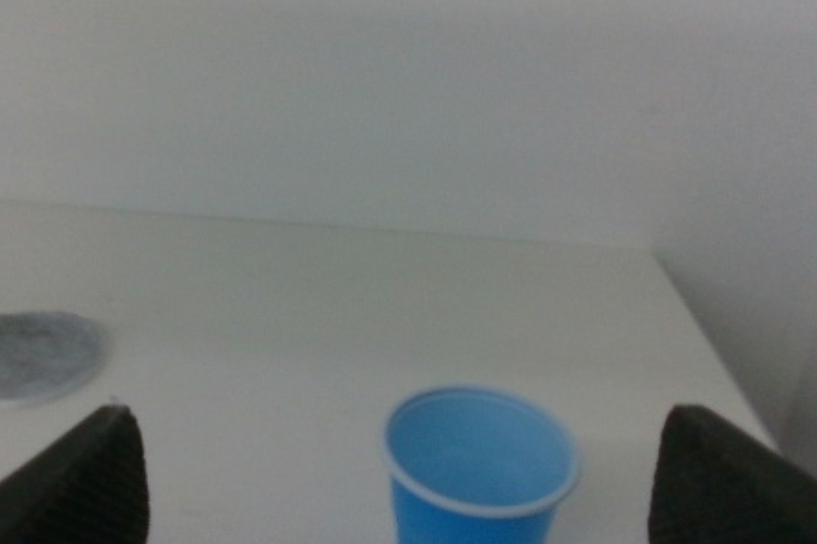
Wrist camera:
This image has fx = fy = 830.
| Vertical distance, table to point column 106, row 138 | 7 cm |
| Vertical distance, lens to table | 26 cm |
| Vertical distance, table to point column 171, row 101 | 10 cm |
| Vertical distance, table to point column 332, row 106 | 10 cm |
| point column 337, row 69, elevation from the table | 13 cm |
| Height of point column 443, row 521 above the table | 7 cm |
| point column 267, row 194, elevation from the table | 3 cm |
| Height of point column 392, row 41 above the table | 15 cm |
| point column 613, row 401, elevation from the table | 0 cm |
